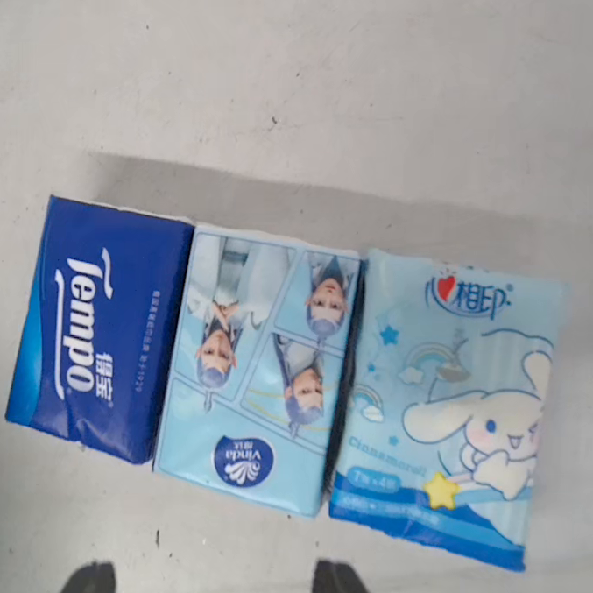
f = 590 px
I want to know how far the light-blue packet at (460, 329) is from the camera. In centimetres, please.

15.8 cm

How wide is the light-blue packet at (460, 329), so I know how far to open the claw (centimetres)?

4.8 cm

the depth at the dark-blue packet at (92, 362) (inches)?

7.3 in

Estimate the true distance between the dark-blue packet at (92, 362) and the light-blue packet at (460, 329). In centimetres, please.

10.9 cm

